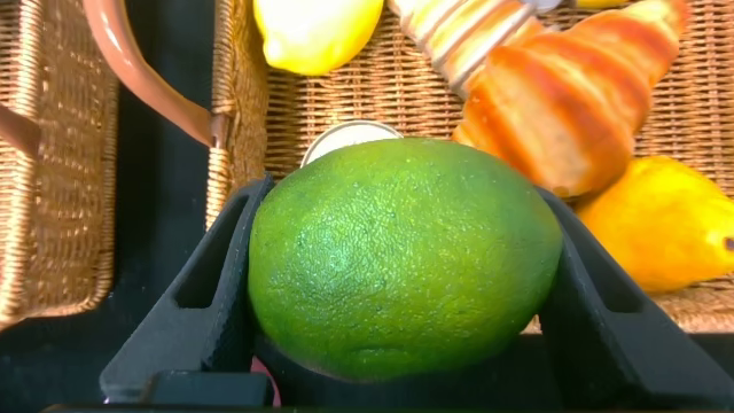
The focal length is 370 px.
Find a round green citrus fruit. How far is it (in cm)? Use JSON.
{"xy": [400, 258], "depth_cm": 7.4}
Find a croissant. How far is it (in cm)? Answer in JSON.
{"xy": [574, 93], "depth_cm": 15.8}
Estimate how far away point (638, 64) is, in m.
0.161
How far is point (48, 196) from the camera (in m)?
0.197
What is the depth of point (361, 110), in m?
0.244
